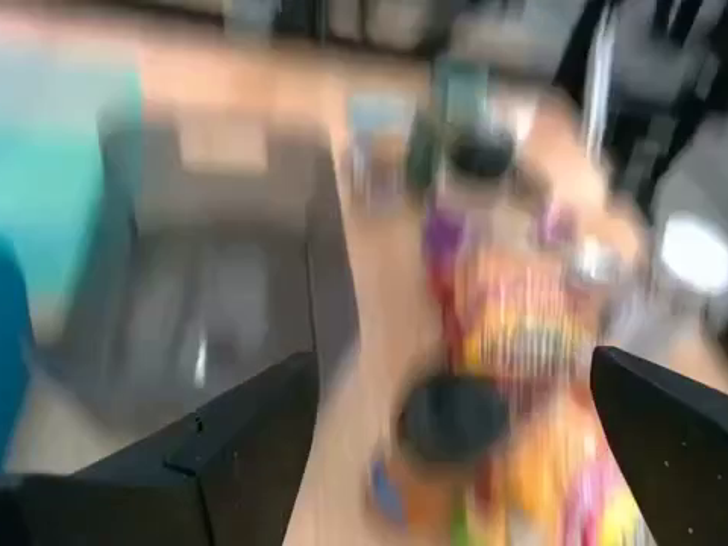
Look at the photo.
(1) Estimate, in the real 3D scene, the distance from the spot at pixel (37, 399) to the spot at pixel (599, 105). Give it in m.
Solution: roughly 0.641 m
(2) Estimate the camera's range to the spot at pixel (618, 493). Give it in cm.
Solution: roughly 24.1 cm
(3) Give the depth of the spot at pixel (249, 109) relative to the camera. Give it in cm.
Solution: roughly 51.0 cm
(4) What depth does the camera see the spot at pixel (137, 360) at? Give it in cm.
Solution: roughly 30.5 cm
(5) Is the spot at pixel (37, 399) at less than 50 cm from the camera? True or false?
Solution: true
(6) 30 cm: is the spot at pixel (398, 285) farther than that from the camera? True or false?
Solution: true
